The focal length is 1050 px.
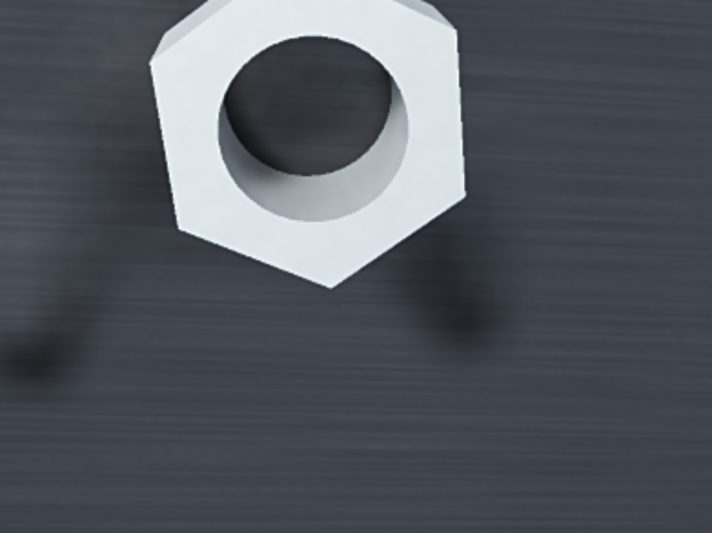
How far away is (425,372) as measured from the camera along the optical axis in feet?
0.38

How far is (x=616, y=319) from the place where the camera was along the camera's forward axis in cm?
11.5

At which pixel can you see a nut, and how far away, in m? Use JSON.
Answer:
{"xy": [330, 204], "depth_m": 0.097}

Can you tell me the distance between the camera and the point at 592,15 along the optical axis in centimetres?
10.2

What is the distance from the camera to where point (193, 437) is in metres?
0.12

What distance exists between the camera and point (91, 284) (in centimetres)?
10.9

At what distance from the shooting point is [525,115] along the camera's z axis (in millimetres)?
105

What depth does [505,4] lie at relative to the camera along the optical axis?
10.1 centimetres

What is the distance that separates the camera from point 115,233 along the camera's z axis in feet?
0.35
